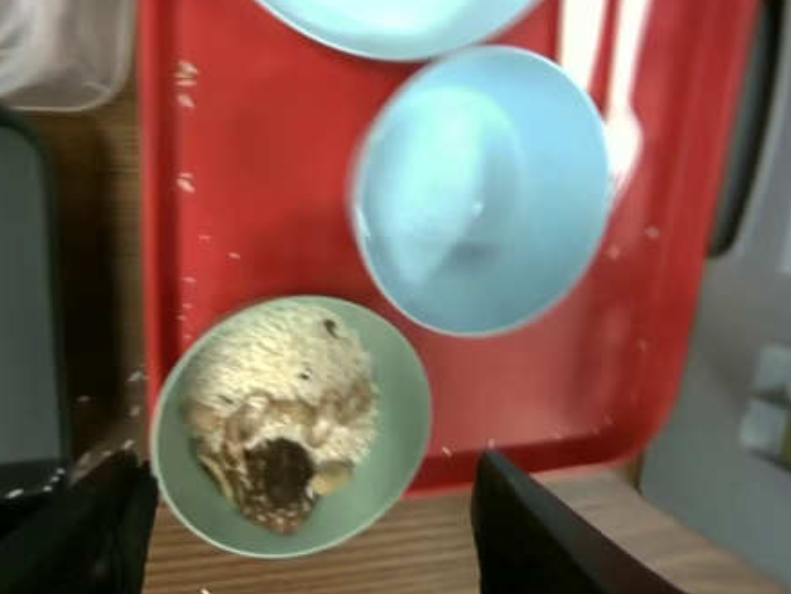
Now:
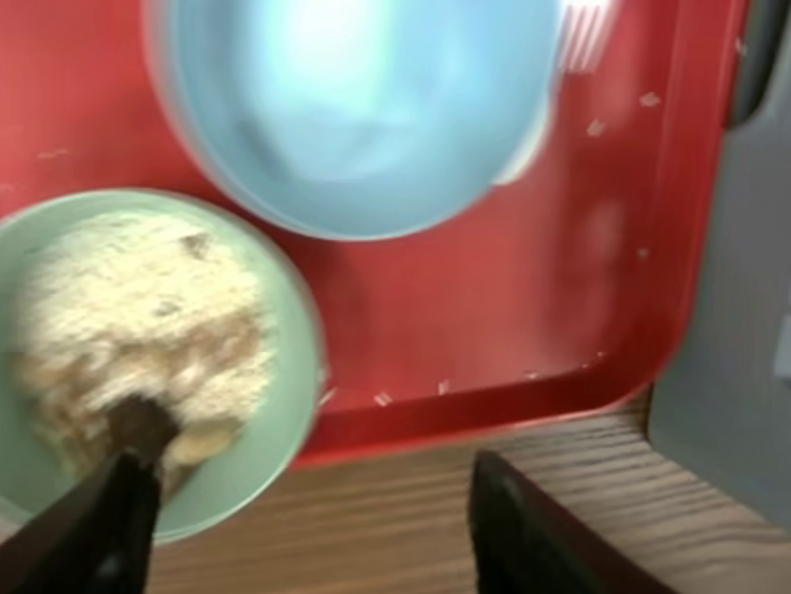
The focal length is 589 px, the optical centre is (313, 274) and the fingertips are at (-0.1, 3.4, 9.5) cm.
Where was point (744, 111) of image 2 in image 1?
[719, 244]
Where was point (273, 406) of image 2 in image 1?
[376, 452]
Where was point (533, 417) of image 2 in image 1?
[555, 468]
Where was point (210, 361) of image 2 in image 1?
[338, 416]
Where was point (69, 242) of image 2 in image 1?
[242, 321]
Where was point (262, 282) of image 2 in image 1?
[380, 358]
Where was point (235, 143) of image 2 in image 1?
[372, 256]
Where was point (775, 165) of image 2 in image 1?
[742, 288]
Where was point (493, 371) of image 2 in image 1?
[528, 431]
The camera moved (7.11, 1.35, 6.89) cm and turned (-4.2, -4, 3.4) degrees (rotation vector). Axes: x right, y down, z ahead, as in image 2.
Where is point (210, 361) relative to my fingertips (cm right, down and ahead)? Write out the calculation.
Same point in image 1: (338, 416)
Lens distortion: small
Corrected for the turn = (338, 416) rotated by (4.2, 4, -3.4) degrees = (386, 369)
Shift in x = 386 - 210 = 176 px
Pixels from centre = 386 - 313 = 73 px
Depth = (focal length · move right - pixels from centre · move ahead) / shift = (589 · 7.11 - 73 · 6.89) / 176 = (4187.79 - 502.97) / 176 = 3684.82 / 176 = 20.9 cm
Right of the camera = (x - centre x) · depth / focal length = (210 - 313) · 20.9 / 589 = -3.7 cm
Down from the camera = (y - centre y) · depth / focal length = (361 - 274) · 20.9 / 589 = 3.1 cm
From the fingertips = (right, down, depth) - fingertips = (-3.7, 3.1, 20.9) - (-0.1, 3.4, 9.5) = (-3.6, -0.3, 11.4) cm
Is that point where the fingertips would close? no
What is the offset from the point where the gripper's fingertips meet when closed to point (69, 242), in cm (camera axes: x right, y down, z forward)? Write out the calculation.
Same point in image 1: (242, 321)
Lens distortion: small
Corrected for the turn = (242, 321) rotated by (4.2, 4, -3.4) degrees = (285, 280)
Shift in x = 285 - 69 = 216 px
Pixels from centre = 285 - 313 = -28 px
Depth = (focal length · move right - pixels from centre · move ahead) / shift = (589 · 7.11 - (-28) · 6.89) / 216 = (4187.79 - (-192.92)) / 216 = 4380.71 / 216 = 20.3 cm
Right of the camera = (x - centre x) · depth / focal length = (69 - 313) · 20.3 / 589 = -8.4 cm
Down from the camera = (y - centre y) · depth / focal length = (242 - 274) · 20.3 / 589 = -1.1 cm
From the fingertips = (right, down, depth) - fingertips = (-8.4, -1.1, 20.3) - (-0.1, 3.4, 9.5) = (-8.3, -4.5, 10.8) cm
Is that point where the fingertips would close? no
